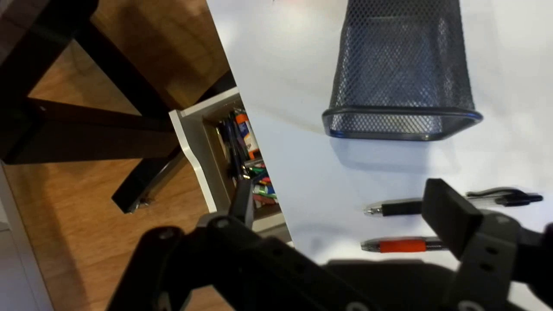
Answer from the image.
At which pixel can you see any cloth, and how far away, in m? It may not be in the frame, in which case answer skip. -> skip
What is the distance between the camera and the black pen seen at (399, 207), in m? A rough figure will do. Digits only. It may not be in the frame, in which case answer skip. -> 0.28
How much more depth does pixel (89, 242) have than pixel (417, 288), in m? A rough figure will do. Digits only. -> 1.19
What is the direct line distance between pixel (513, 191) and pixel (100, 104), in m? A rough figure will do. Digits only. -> 1.26
